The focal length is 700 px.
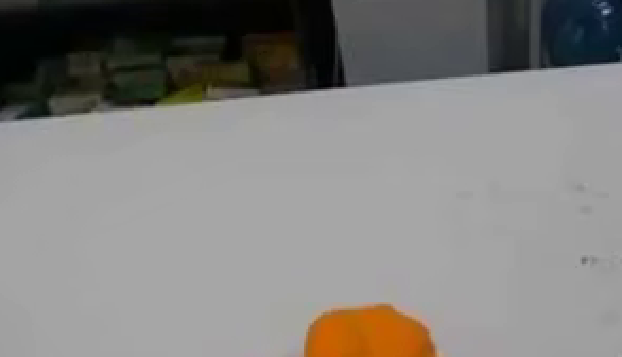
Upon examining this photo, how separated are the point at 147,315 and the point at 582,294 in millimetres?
173

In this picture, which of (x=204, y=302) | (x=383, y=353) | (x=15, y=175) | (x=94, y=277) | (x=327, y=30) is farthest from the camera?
(x=327, y=30)

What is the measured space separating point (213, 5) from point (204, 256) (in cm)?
159.6

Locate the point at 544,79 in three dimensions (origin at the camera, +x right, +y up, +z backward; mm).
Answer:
(126, 53, -371)

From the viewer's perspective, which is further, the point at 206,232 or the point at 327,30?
the point at 327,30

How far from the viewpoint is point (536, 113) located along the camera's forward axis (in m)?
0.348

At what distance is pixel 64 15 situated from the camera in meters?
1.578

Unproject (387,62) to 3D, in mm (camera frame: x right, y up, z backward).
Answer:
(160, 232, -1443)

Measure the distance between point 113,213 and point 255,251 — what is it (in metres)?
0.085

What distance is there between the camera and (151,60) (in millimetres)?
1801

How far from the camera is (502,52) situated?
5.666 ft

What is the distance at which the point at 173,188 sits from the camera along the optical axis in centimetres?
35.6

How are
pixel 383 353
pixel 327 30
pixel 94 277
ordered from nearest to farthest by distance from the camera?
pixel 383 353 < pixel 94 277 < pixel 327 30

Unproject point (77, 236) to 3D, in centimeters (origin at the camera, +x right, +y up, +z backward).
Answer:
(-10.9, -2.8, -33.9)

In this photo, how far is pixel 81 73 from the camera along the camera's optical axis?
1845mm

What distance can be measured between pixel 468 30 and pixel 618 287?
1198 millimetres

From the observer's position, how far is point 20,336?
0.293m

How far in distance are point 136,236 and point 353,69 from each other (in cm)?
117.2

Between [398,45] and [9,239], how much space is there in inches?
45.56

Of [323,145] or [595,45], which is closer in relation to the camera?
[323,145]

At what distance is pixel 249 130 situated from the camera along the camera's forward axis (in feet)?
1.263

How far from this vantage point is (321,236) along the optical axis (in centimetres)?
30.5

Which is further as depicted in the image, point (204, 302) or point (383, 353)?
point (204, 302)
